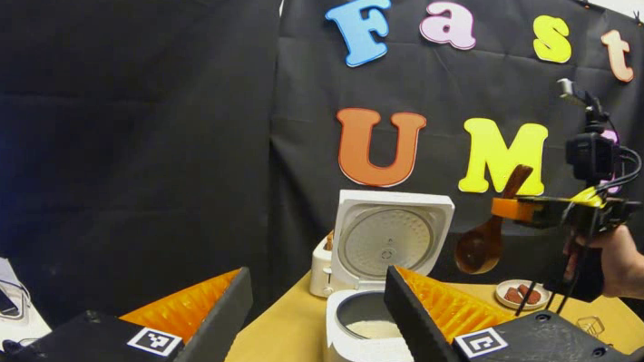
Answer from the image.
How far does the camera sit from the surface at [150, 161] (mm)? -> Estimated at 674 mm.
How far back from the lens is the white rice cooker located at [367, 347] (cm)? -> 33.4 cm or so.
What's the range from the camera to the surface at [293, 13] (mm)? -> It's 978 mm away.
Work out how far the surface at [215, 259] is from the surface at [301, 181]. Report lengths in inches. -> Somewhere around 17.4 in.
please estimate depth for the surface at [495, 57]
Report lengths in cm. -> Around 83.0 cm.
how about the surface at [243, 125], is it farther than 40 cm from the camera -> yes
